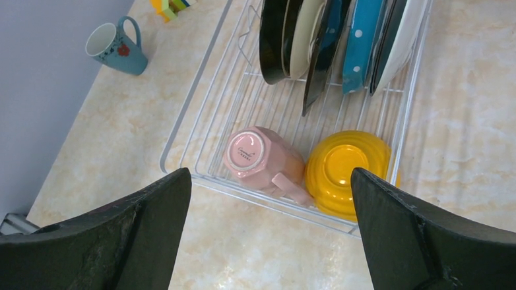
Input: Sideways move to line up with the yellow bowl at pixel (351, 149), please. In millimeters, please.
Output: 94 to the right
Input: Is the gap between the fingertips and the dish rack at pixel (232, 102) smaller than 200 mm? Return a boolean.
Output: false
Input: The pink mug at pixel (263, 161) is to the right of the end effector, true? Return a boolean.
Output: false
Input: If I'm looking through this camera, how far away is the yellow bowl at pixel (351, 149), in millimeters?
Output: 351
